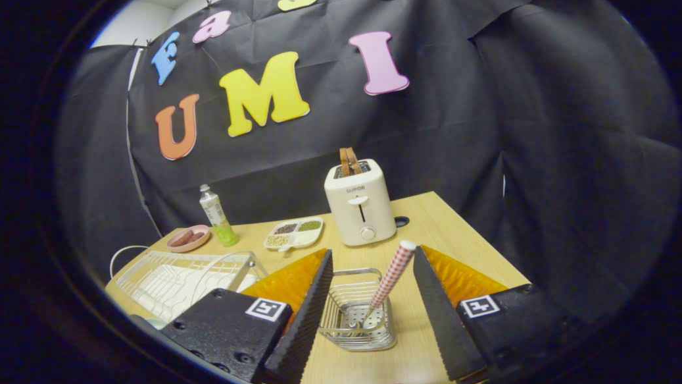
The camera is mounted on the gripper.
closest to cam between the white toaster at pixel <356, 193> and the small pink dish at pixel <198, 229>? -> The white toaster
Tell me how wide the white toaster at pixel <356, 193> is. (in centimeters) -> 11.6 cm
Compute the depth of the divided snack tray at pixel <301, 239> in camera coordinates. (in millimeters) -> 475 mm
